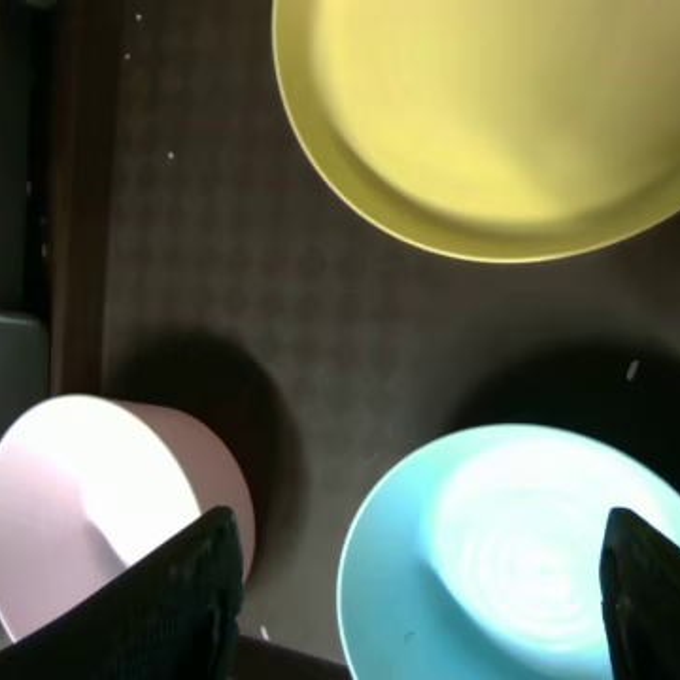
What lateral and vertical jog brings the TCP onto the line toward the light blue bowl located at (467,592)? No need to be exact.

right by 2 cm and down by 11 cm

Where does the yellow plate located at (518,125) sit, left or right, with respect to the gripper?

right

Find how much the yellow plate is above or below the end effector axis, per the wrist camera. No need to be exact.

up by 5 cm

